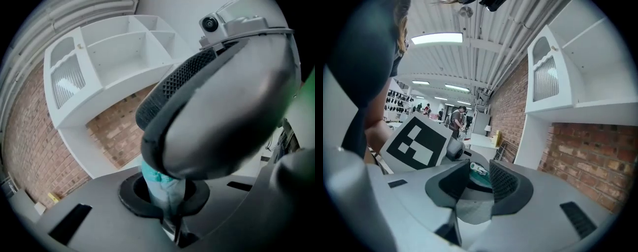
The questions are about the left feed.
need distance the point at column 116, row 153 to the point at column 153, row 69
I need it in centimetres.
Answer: Approximately 66 cm.
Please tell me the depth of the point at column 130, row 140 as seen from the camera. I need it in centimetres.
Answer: Around 60 cm.
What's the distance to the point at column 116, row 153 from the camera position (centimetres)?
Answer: It's 55 cm away.
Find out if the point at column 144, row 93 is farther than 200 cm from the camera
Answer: Nope
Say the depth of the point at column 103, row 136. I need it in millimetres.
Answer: Estimated at 508 mm.
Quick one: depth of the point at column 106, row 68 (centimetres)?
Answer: I'd say 42 cm.
